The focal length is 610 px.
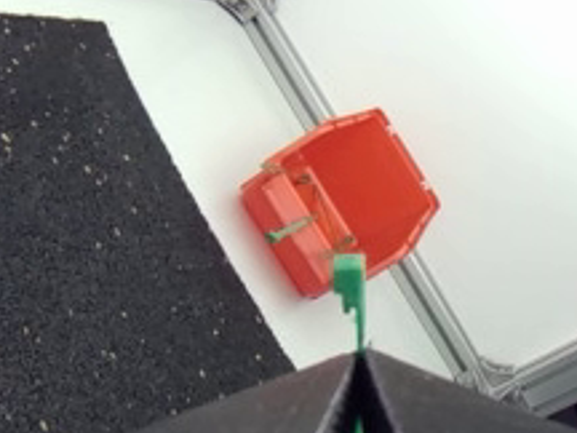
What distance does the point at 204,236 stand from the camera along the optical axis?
0.506 meters

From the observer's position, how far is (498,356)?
2.729 feet

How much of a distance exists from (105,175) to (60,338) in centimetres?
14.7

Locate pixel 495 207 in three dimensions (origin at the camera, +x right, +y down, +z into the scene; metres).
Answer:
(0.283, -0.012, 0.797)

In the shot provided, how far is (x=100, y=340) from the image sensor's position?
35.9 cm

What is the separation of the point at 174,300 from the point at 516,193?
532 mm

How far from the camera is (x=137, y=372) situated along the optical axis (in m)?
0.371

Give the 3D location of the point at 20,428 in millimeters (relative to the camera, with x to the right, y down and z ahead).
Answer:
(-142, 110, 281)

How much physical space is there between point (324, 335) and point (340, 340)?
2.8cm

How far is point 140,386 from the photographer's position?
0.367m

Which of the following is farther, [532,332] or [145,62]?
[532,332]

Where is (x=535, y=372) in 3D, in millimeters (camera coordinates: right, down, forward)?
(342, 222, 779)

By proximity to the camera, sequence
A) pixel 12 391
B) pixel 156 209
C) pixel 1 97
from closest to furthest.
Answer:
pixel 12 391, pixel 1 97, pixel 156 209

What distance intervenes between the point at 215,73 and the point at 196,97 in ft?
0.264

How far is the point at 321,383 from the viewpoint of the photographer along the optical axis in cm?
8.4

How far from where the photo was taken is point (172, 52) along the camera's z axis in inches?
25.46

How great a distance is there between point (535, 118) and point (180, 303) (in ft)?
1.808

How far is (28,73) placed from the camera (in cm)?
41.9

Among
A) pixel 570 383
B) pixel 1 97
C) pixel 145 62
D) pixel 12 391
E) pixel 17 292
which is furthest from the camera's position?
pixel 570 383

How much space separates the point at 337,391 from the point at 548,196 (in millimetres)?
766

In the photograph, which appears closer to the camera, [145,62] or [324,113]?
[145,62]

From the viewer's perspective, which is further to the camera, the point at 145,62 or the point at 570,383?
the point at 570,383

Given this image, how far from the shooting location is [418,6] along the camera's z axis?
0.788 metres
